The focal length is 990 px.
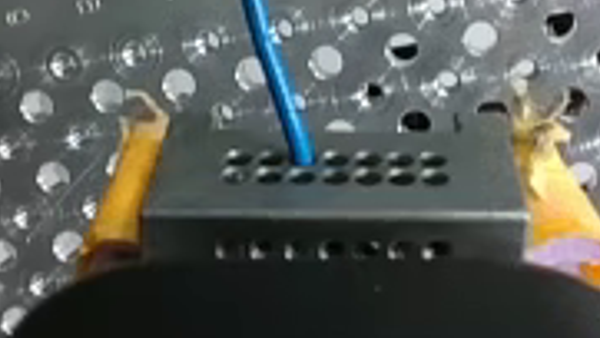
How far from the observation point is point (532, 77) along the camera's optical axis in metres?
0.249

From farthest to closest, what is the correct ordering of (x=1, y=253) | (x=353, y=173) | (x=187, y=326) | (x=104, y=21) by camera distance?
1. (x=1, y=253)
2. (x=104, y=21)
3. (x=353, y=173)
4. (x=187, y=326)

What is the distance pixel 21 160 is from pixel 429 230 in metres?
0.191

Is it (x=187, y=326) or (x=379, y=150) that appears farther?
(x=379, y=150)

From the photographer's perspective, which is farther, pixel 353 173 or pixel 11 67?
pixel 11 67

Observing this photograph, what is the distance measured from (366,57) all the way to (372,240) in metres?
0.148

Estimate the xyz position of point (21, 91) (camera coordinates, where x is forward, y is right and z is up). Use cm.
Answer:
(27.3, -7.6, 2.1)

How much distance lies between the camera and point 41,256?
285 mm

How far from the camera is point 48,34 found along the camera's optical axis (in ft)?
0.878

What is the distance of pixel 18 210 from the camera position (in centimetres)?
28.3

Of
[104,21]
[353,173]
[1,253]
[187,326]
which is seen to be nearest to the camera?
[187,326]

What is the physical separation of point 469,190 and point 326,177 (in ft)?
0.056

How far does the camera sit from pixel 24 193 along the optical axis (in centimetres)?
28.1

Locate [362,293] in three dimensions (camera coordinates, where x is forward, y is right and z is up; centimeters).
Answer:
(8.9, 0.6, -1.1)

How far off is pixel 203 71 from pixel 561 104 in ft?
0.307

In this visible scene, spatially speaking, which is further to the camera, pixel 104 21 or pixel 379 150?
pixel 104 21

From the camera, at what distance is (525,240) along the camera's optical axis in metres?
0.112

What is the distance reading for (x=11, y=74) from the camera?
0.893ft

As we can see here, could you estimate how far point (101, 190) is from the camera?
0.277m

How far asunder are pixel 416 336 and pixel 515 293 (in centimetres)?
1.1

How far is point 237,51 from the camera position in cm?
26.0

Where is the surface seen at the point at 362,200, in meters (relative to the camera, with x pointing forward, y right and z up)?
(0.113, 0.007, -0.004)
